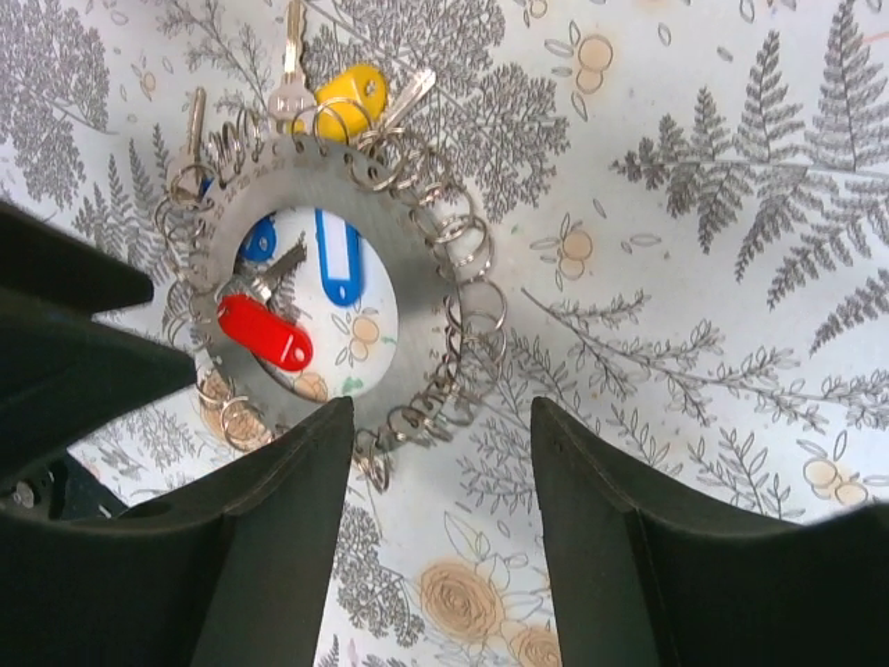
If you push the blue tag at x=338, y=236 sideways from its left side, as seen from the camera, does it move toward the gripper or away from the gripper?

toward the gripper

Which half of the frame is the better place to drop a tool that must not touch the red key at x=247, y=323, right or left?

right

